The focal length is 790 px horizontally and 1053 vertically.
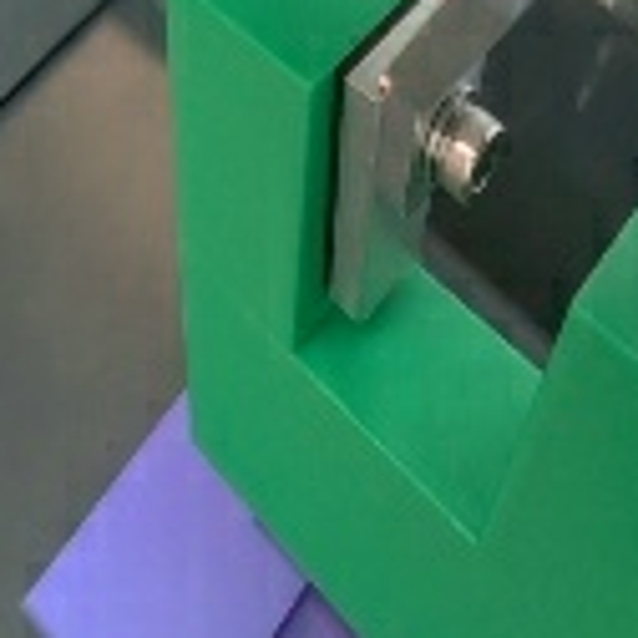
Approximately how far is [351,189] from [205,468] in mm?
285

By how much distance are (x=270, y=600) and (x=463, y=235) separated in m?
0.226

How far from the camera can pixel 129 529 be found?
38.0cm

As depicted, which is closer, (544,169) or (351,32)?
(351,32)

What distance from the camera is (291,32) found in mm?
117

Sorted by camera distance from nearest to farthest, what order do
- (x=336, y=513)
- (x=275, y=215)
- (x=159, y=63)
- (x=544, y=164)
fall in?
(x=275, y=215) → (x=336, y=513) → (x=544, y=164) → (x=159, y=63)

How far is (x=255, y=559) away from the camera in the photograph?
14.86 inches

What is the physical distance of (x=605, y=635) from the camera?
0.398 ft

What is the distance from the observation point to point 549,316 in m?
0.492

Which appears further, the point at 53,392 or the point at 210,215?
the point at 53,392

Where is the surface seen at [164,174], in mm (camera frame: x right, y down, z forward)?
(-104, -72, 525)

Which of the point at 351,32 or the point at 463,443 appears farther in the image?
the point at 463,443

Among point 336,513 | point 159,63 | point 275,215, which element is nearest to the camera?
point 275,215

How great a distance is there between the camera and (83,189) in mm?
518

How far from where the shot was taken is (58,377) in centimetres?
46.7

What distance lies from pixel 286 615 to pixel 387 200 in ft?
0.902

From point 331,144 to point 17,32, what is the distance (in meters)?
0.486

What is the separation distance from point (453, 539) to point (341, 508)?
29 millimetres

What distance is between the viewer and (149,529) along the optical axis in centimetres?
38.0

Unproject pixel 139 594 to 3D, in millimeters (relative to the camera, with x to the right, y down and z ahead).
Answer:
(-86, 99, 368)

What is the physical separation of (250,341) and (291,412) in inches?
0.52

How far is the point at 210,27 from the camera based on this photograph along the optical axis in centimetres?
12.1

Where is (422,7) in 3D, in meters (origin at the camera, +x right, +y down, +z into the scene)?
(0.015, -0.034, 0.119)
